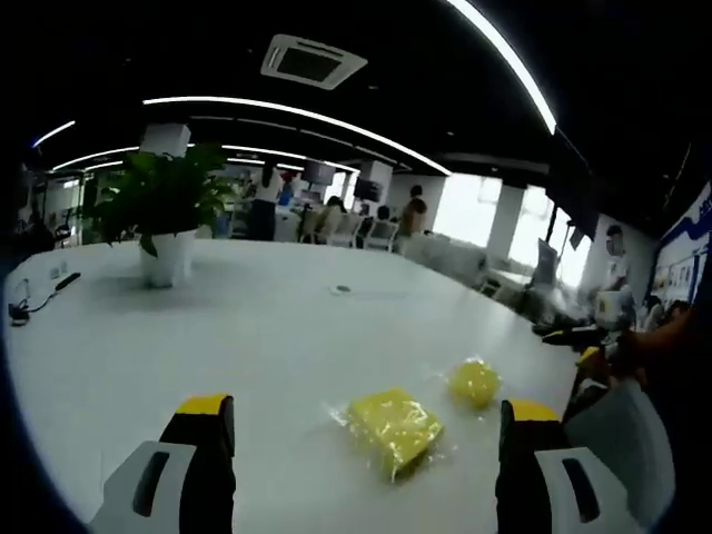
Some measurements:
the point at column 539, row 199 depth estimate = 3.69 m
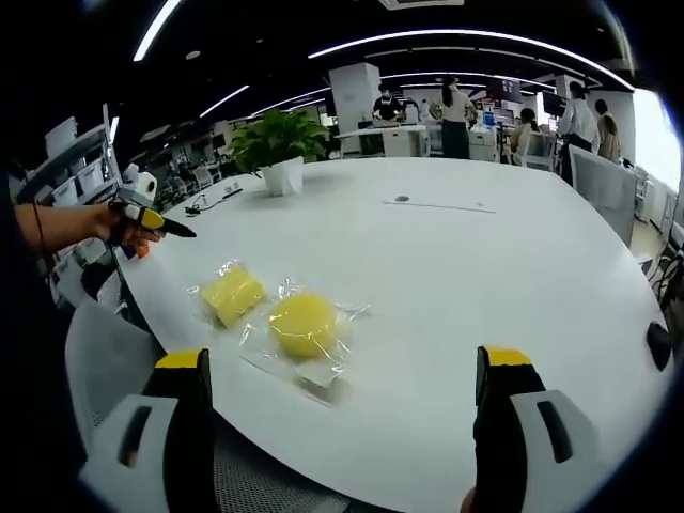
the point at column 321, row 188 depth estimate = 0.78 m
